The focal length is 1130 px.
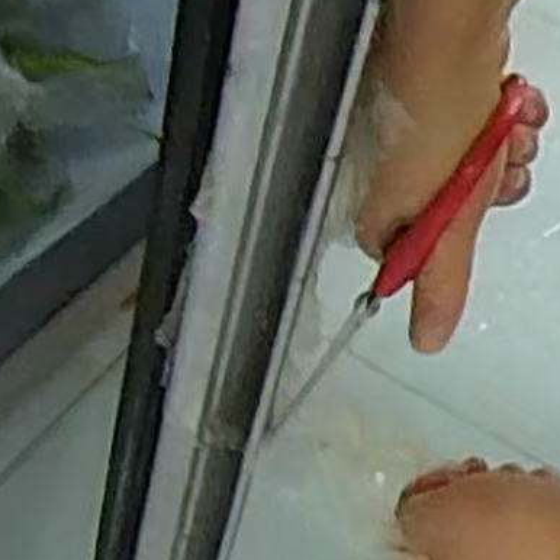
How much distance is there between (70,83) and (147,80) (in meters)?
0.068

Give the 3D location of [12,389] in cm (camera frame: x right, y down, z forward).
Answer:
(-21.9, 9.0, 92.1)

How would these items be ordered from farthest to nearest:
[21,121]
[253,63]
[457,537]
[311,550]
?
[311,550], [21,121], [457,537], [253,63]

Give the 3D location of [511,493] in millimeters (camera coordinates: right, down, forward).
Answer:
(78, 72, 399)

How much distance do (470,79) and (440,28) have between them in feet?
0.071

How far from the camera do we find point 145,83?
894 millimetres

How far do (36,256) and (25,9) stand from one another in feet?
0.666

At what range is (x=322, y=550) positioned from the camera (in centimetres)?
92.9

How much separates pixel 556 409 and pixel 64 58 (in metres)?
0.611

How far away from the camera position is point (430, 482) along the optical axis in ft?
1.493

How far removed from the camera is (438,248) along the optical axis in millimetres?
386

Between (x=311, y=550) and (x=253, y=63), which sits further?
(x=311, y=550)

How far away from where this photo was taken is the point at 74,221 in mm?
958

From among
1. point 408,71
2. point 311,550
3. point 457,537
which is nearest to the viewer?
point 408,71

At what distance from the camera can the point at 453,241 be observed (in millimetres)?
384

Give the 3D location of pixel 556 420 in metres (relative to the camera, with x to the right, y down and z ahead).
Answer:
(0.272, 0.137, 1.158)

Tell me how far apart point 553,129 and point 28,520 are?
0.883 m

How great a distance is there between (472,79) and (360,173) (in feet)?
0.151

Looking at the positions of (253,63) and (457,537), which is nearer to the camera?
(253,63)

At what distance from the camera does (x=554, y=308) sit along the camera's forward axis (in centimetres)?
126.7

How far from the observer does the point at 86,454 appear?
988 mm

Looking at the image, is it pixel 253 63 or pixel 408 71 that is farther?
pixel 408 71

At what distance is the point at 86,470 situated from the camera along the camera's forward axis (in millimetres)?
977
